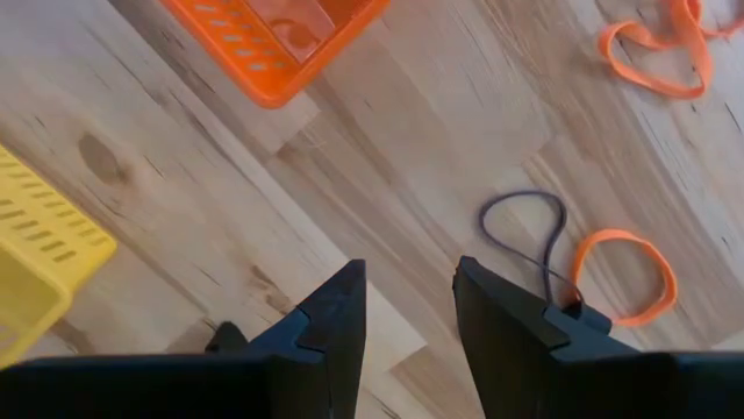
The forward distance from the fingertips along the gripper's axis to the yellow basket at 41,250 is 2 inches.
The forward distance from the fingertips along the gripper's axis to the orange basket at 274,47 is 4 inches.
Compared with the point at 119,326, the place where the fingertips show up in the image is higher.
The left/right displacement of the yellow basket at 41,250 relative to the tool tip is 6 inches to the left.
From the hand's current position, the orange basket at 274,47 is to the left.
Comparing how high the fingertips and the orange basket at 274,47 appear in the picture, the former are lower.
